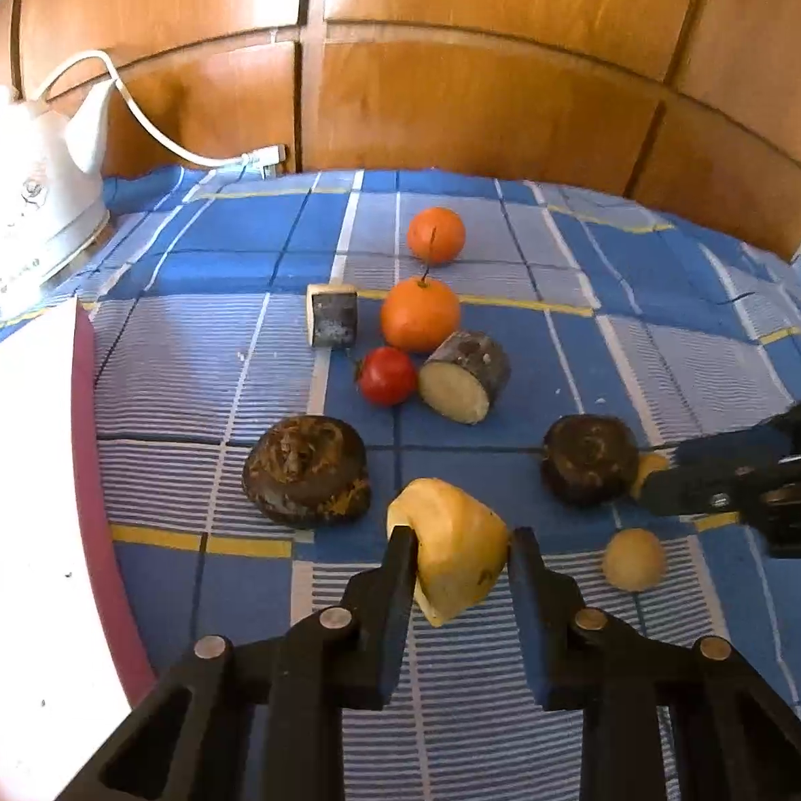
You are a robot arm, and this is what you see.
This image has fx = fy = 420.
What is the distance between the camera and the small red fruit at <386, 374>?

17.5 cm from the camera.

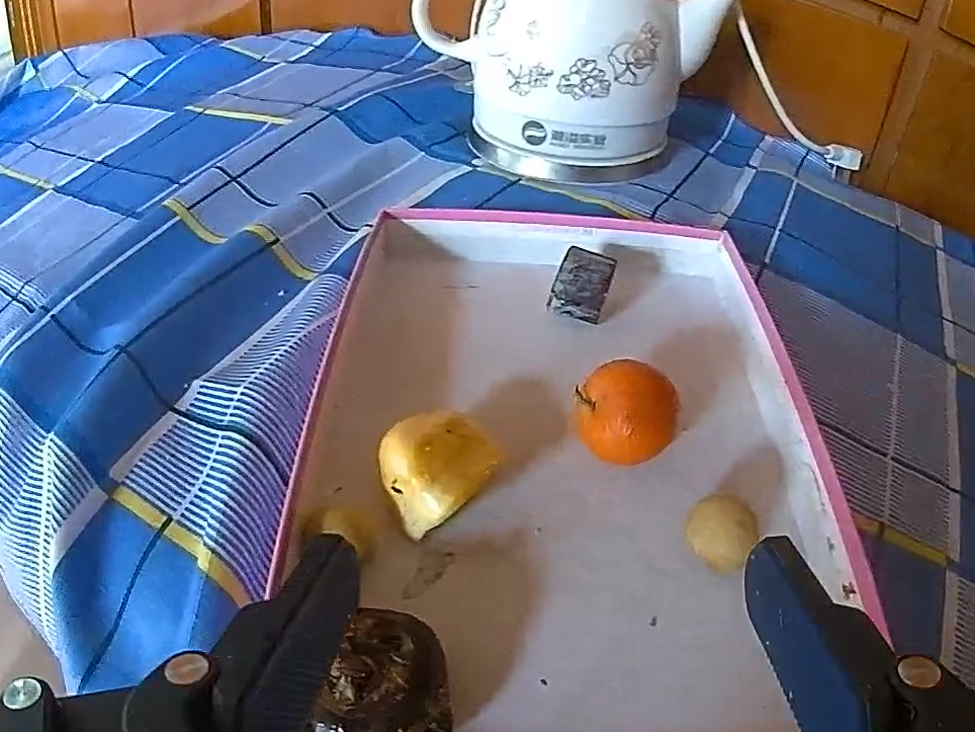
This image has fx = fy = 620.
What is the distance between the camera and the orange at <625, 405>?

23.0 cm from the camera.

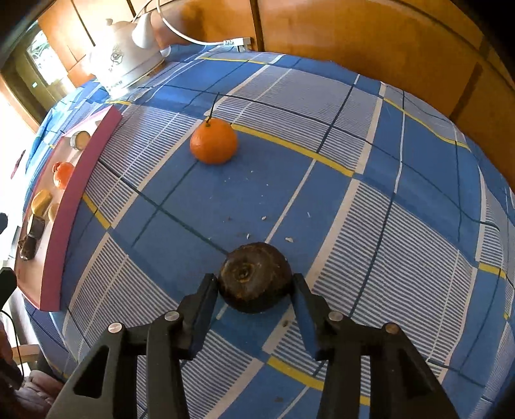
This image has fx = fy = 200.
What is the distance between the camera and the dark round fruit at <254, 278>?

10.7 cm from the camera.

